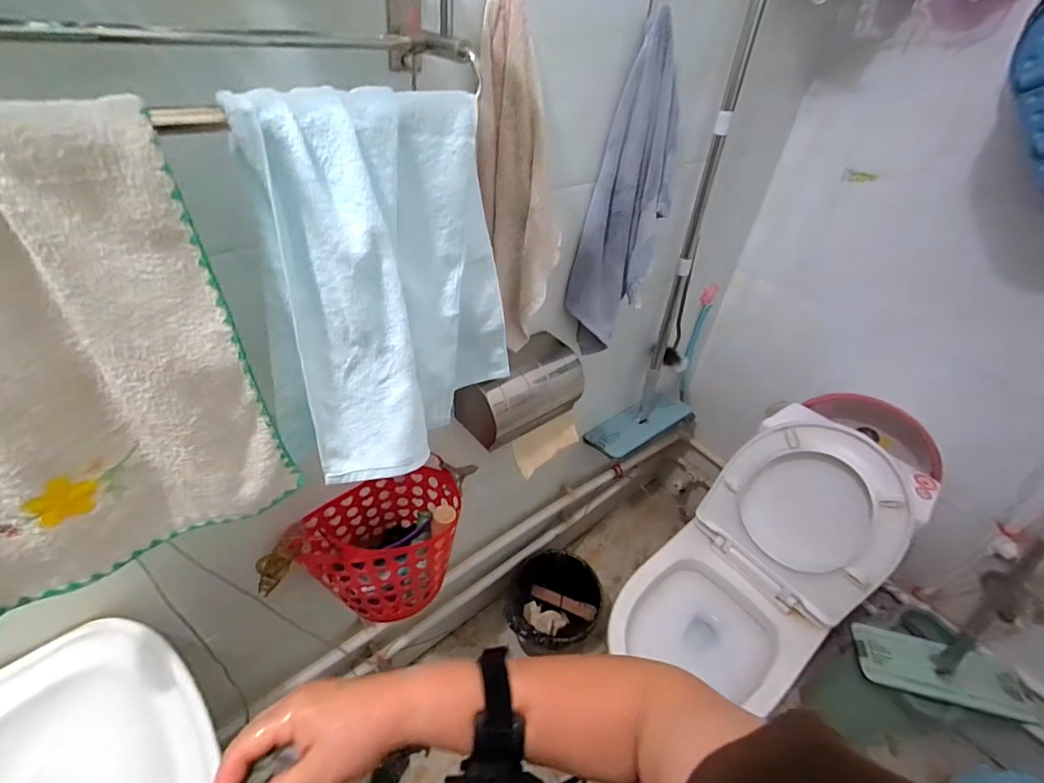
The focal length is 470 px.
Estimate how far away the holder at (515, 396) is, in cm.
83.4
